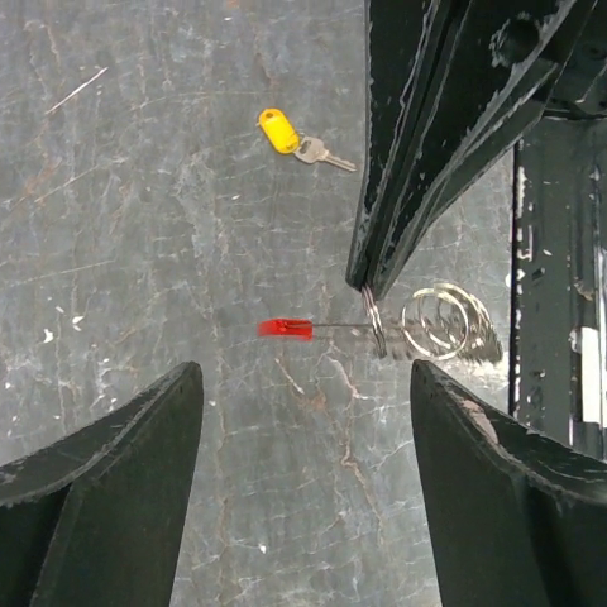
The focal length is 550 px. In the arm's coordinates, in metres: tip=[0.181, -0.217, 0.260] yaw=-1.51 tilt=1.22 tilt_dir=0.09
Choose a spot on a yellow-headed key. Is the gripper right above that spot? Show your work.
Yellow-headed key: at (273, 123)
Spot straight below the gripper: (339, 447)
Gap right in the image ≈ -0.049 m
Gap up in the image ≈ 0.268 m
Image right, in the arm's axes = (cos(yaw), sin(yaw)) = (cos(-1.51), sin(-1.51)) = (0.061, -0.998)
Image up, in the arm's axes = (-sin(yaw), cos(yaw)) = (0.998, 0.061)
Move = gap right · image right + gap up · image up = -0.049 · (0.061, -0.998) + 0.268 · (0.998, 0.061) = (0.264, 0.065) m
Goal = tip + move = (0.181, -0.217) + (0.264, 0.065) = (0.445, -0.152) m
Distance to move = √(0.264² + 0.065²) = 0.272 m
Lined up (within 0.02 m)? 0.272 ≥ 0.02, so no
